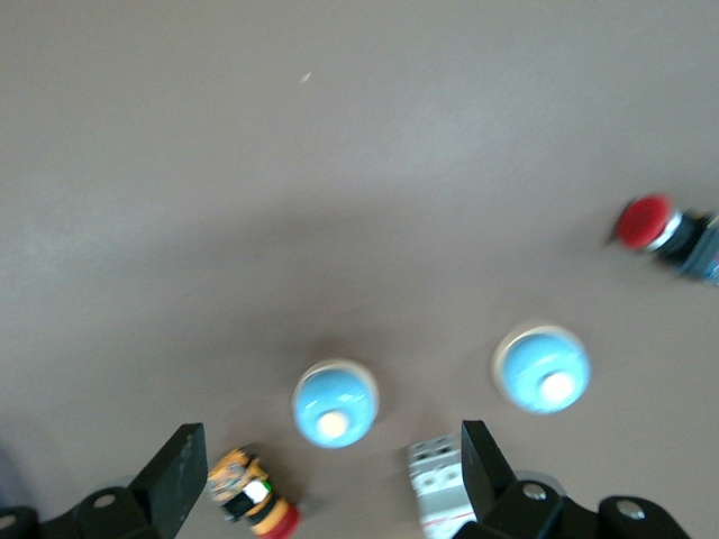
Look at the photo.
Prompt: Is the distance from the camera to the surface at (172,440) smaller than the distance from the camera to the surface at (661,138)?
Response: yes

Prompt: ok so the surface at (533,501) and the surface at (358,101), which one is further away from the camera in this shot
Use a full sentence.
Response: Of the surface at (533,501) and the surface at (358,101), the more remote from the camera is the surface at (358,101).

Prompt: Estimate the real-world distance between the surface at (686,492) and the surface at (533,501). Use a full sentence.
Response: Measured point to point, the surface at (686,492) and the surface at (533,501) are 35.9 cm apart.

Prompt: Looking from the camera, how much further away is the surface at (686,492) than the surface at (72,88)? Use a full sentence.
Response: The front-to-back separation from the surface at (72,88) back to the surface at (686,492) is 4.7 cm.

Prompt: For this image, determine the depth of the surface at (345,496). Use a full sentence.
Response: By my estimate, the surface at (345,496) is 36.2 cm from the camera.

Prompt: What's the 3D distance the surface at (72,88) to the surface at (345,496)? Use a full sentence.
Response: The real-world distance between the surface at (72,88) and the surface at (345,496) is approximately 37.5 cm.

